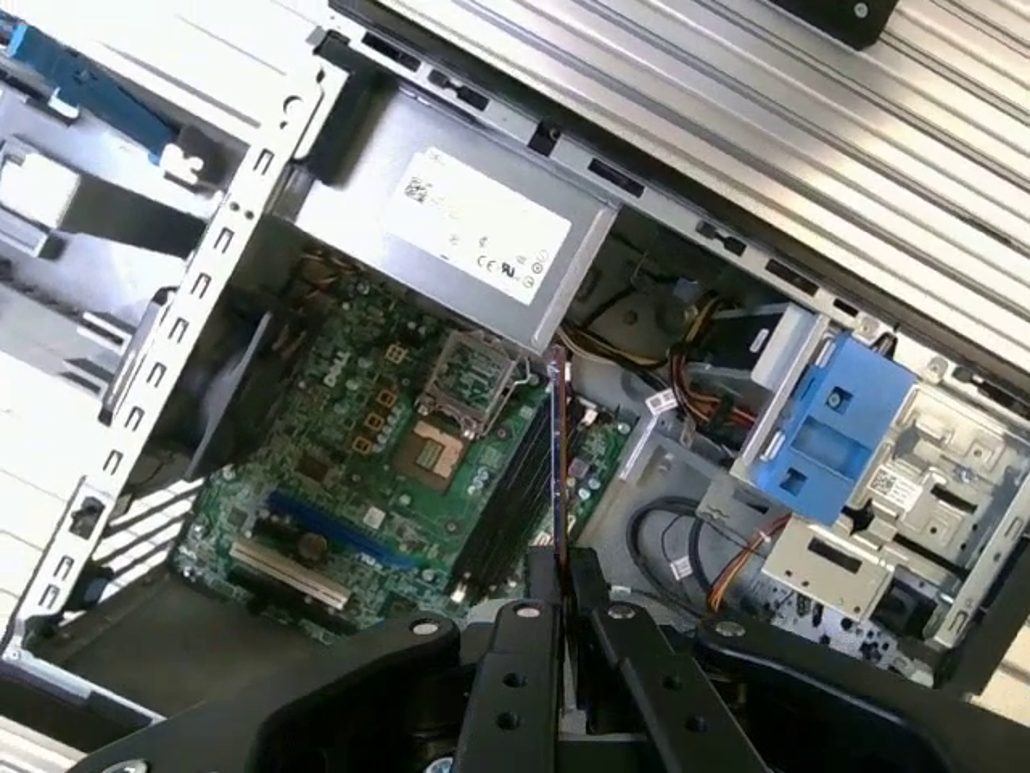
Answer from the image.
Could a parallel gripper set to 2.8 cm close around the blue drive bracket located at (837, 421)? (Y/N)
N.
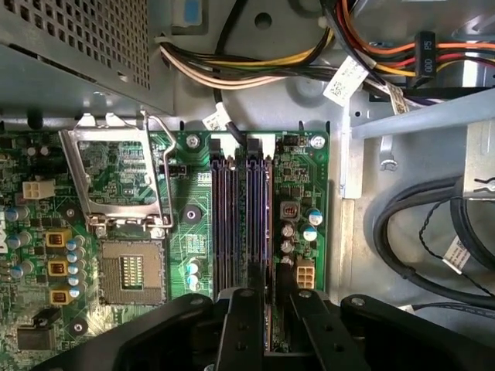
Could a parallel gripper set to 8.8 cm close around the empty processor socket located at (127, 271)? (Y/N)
Y.
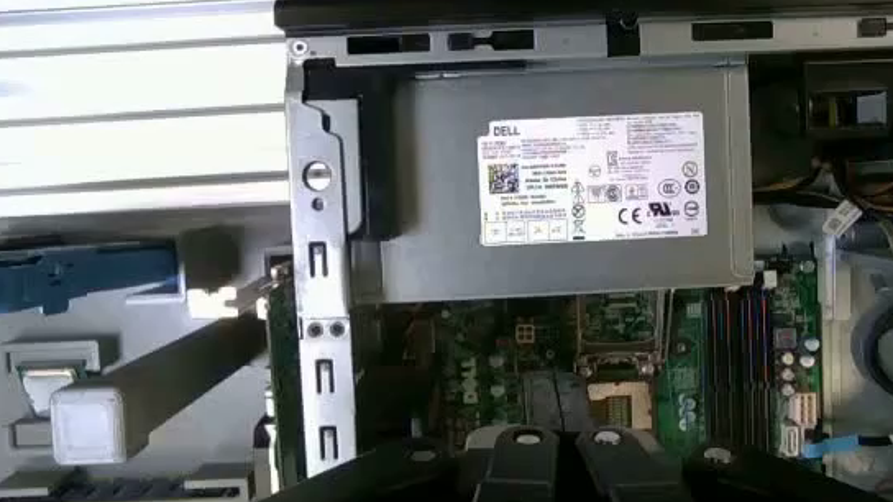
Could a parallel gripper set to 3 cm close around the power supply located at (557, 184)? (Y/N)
N.
